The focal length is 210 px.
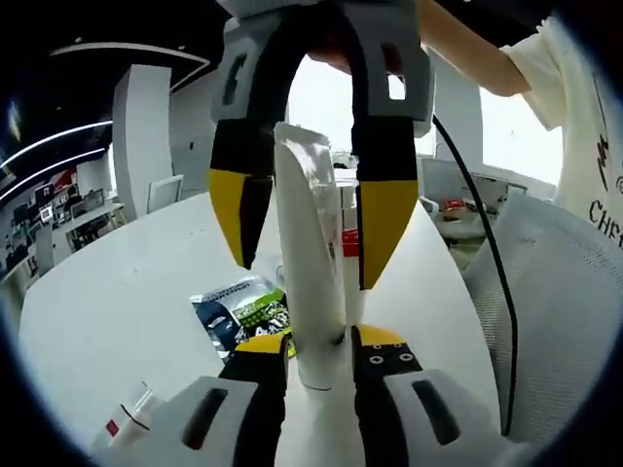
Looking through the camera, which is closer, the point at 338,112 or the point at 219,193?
the point at 219,193

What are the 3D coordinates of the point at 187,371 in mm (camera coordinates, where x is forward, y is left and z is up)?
(141, 130, -140)

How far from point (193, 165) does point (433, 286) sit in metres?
3.50

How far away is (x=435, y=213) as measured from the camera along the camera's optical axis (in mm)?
1333

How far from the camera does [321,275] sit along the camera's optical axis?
0.08 m

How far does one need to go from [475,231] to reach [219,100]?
1.89 metres

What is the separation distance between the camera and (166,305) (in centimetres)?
23.0

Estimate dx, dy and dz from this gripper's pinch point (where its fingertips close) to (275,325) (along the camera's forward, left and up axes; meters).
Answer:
(0.085, 0.042, -0.053)

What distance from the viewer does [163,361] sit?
0.468 ft

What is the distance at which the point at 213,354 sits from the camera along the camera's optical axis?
0.17m

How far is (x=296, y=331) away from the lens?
0.300 ft

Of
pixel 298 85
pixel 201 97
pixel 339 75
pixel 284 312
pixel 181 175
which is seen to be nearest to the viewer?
pixel 284 312

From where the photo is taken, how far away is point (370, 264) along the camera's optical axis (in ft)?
0.26

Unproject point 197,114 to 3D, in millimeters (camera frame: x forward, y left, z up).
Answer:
(2459, 1884, 1872)

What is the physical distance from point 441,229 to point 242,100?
1732mm

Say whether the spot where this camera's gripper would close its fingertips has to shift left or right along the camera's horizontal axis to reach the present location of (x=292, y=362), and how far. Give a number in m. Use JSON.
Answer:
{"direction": "left", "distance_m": 0.020}

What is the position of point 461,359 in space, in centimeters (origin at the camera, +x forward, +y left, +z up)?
(13.9, -14.8, -12.9)

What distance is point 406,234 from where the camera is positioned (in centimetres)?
42.9

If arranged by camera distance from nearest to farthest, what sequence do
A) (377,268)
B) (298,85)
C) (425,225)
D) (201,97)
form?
(377,268) → (425,225) → (298,85) → (201,97)

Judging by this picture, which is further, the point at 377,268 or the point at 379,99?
the point at 377,268

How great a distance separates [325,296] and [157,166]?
3.00 meters

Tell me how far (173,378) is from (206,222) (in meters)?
0.51

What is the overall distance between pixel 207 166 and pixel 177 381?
3214 millimetres

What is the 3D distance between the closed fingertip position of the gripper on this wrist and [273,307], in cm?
13.0

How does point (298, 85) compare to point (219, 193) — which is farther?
point (298, 85)

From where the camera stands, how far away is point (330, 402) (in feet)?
0.41

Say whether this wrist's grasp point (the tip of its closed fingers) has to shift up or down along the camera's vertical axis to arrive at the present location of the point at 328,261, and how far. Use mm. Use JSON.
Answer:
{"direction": "up", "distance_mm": 40}
